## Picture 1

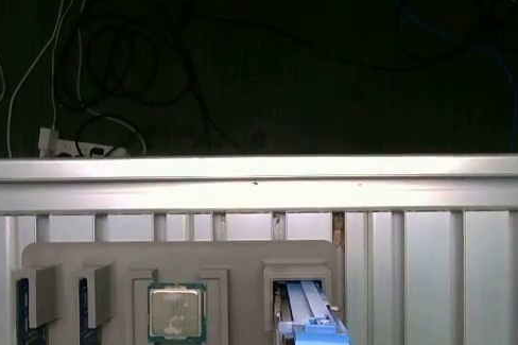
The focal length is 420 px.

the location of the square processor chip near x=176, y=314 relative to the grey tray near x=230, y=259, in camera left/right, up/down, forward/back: 3.2 cm left, 3.3 cm down and 1.2 cm back
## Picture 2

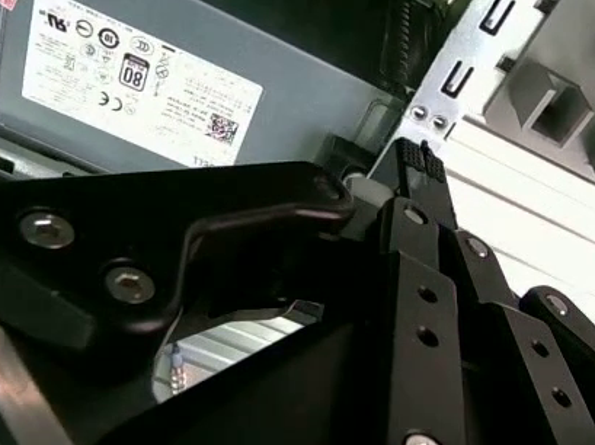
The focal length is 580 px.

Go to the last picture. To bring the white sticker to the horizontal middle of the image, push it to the right.
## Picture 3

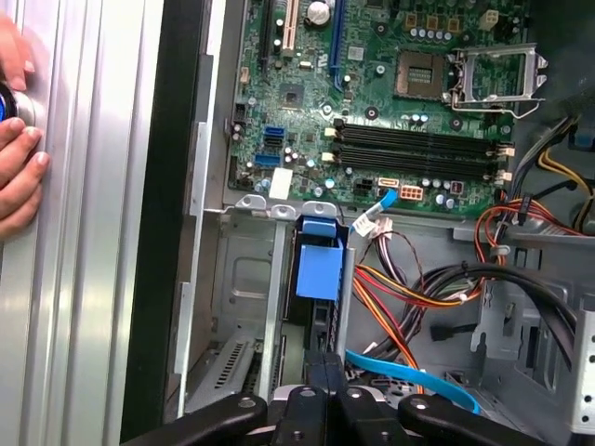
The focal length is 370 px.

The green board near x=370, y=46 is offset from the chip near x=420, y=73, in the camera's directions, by 4.4 cm left, 2.4 cm up and 0.0 cm forward.
